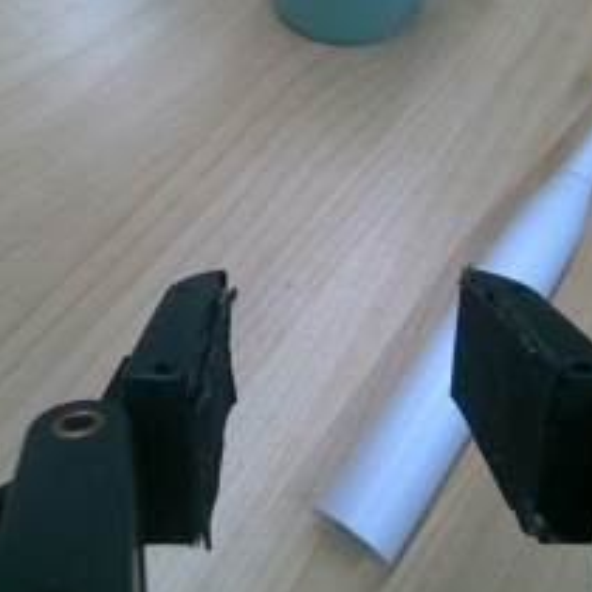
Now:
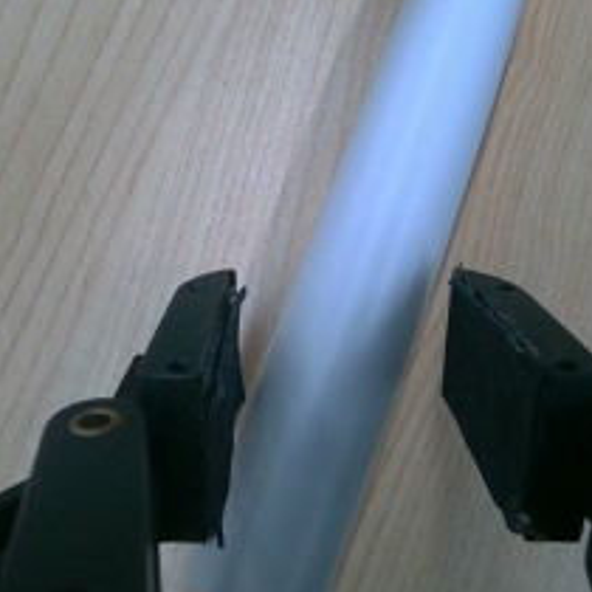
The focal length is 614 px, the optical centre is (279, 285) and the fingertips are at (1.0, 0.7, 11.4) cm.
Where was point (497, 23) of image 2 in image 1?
[561, 248]
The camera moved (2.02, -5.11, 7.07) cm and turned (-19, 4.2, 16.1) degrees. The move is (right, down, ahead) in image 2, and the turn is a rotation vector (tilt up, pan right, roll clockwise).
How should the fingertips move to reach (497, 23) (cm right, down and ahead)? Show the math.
In image 1: (561, 248)
Lens distortion: small
With the camera's turn undone = (561, 248) rotated by (19, -4.2, -16.1) degrees = (481, -41)
Shift in y = -41 - 23 = -64 px
Pixels from centre = -41 - 285 = -326 px
Depth = (focal length * move down - pixels from centre * move ahead) / shift = (614 * (-5.11) - (-326) * 7.07) / (-64) = (-3137.54 - (-2304.82)) / (-64) = -832.72 / (-64) = 13.0 cm
Right of the camera = (x - centre x) * depth / focal length = (497 - 279) * 13.0 / 614 = 4.6 cm
Down from the camera = (y - centre y) * depth / focal length = (23 - 285) * 13.0 / 614 = -5.5 cm
Offset = (right, down, depth) - fingertips = (4.6, -5.5, 13.0) - (1.0, 0.7, 11.4) = (3.6, -6.2, 1.6) cm
Is that point where the fingertips would close? no
